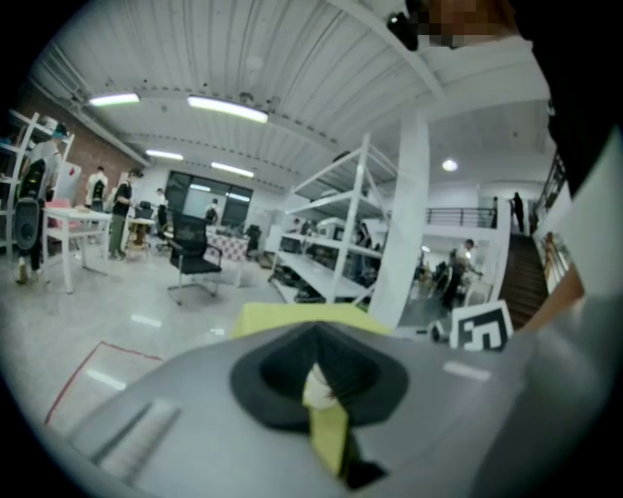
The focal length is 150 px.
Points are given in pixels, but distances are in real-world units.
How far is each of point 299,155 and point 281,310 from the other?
3483mm

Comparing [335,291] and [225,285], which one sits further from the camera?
[225,285]

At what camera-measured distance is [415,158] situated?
1.057 metres

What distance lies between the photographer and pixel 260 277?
2.939 metres

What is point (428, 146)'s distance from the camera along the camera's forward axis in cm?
111.3

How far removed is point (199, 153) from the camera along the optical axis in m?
2.872

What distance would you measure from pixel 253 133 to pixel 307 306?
3.370 metres

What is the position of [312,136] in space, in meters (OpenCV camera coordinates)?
(0.008, -1.930, 2.142)

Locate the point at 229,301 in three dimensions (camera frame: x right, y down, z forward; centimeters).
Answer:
(-107.6, 67.0, 169.3)

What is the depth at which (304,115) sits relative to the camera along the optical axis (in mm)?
1814

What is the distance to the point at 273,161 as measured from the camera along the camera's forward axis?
358.0 centimetres

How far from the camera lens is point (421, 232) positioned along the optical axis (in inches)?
45.09

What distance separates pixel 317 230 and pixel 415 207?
941 millimetres

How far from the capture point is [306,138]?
212.0 centimetres

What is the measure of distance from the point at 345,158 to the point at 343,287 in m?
1.260

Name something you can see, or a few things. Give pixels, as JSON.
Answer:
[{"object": "ribbed white ceiling", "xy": [321, 59]}]

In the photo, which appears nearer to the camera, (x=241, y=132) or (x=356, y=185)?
(x=356, y=185)

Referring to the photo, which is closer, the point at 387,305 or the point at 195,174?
the point at 387,305
